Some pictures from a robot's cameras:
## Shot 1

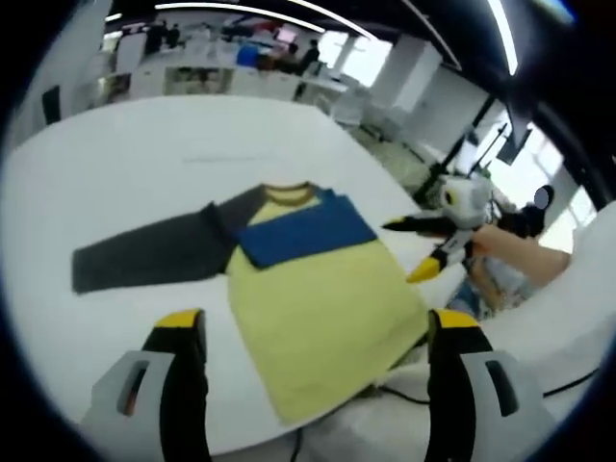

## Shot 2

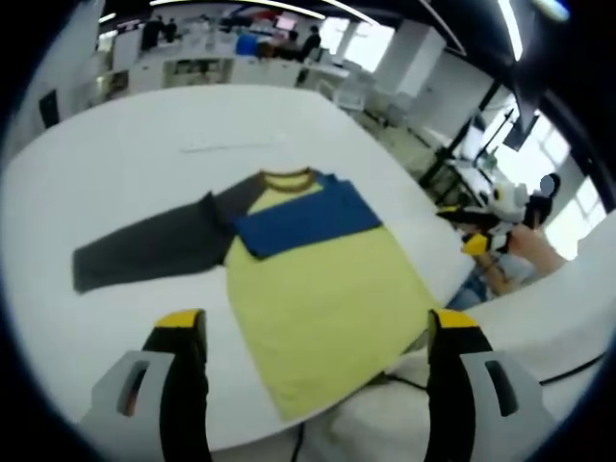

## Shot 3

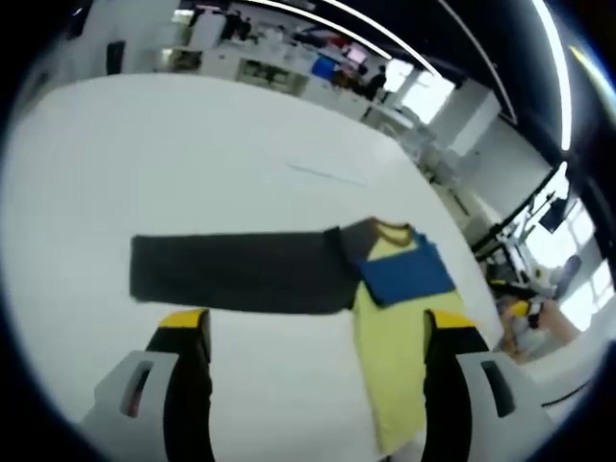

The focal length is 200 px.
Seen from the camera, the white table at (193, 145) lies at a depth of 13.6 inches.
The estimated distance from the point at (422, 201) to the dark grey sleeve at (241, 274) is 26.9 inches.
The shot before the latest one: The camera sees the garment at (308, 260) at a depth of 13.4 inches.
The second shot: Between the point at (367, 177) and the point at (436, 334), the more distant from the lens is the point at (367, 177).
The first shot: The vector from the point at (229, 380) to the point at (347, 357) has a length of 7.0 inches.
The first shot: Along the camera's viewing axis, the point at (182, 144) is 17.6 inches out.
